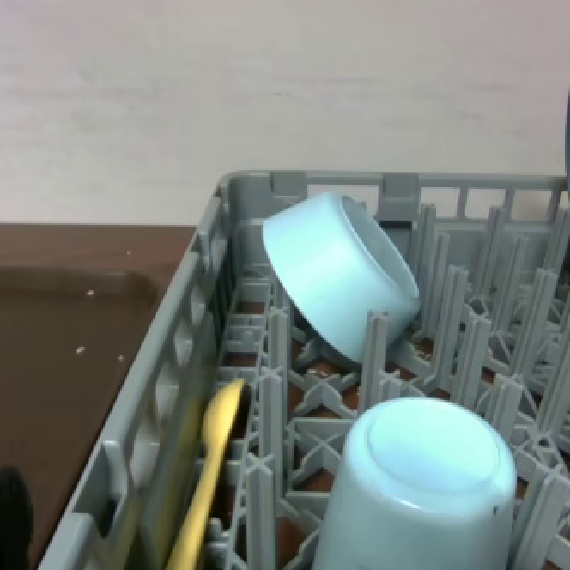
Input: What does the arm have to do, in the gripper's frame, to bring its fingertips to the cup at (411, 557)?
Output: right by 0.036 m / down by 0.071 m / forward by 0.053 m
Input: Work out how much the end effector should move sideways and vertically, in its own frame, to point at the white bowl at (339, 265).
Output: right by 0.024 m / down by 0.040 m
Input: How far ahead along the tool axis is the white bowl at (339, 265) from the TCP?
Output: 0.228 m
